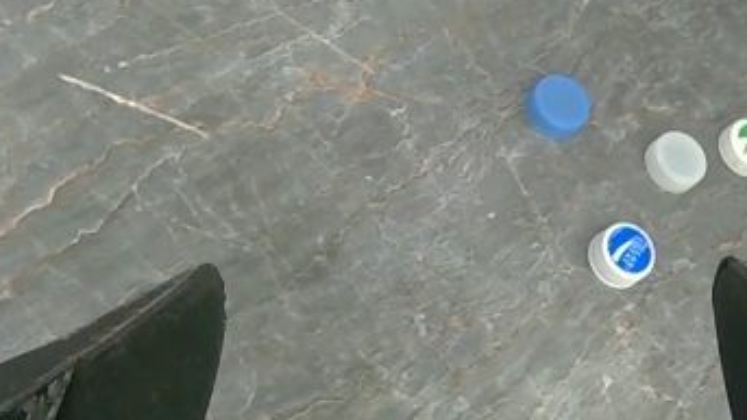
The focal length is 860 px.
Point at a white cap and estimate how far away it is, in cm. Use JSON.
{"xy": [676, 164], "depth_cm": 45.9}
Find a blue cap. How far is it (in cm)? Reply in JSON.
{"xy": [560, 105], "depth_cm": 44.6}
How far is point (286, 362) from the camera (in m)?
0.357
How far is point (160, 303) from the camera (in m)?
0.122
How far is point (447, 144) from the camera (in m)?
0.426
